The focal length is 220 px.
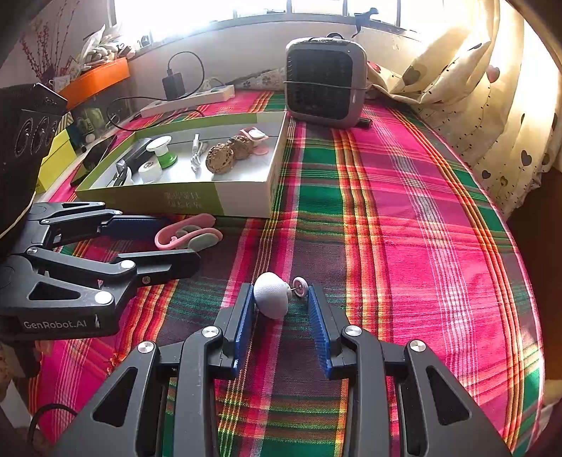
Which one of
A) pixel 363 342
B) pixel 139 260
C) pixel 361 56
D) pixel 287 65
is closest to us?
pixel 363 342

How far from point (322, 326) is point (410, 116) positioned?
0.480 m

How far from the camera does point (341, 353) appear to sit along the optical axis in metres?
0.068

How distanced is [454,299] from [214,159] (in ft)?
0.775

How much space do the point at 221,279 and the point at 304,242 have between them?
0.064 metres

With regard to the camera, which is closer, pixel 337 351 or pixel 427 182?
pixel 337 351

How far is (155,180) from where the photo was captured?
0.709 feet

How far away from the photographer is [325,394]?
0.290 ft

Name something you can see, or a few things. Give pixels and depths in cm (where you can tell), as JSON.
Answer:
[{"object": "clip", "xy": [188, 233], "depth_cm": 14.6}, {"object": "orange tray", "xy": [96, 81]}, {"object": "small white knob", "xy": [271, 295], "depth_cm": 10.6}]

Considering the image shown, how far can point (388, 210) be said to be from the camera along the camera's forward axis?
0.567 feet

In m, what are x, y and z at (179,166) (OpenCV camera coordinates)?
(-0.120, -0.074, 0.233)

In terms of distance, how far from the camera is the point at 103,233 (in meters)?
0.120

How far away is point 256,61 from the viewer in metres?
0.446

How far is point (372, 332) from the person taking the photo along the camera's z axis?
0.357 ft

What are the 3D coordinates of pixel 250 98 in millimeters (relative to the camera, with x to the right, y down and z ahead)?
(-68, -292, 424)

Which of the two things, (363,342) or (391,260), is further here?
(391,260)

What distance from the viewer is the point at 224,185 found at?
149 millimetres

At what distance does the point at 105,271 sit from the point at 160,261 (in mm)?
35
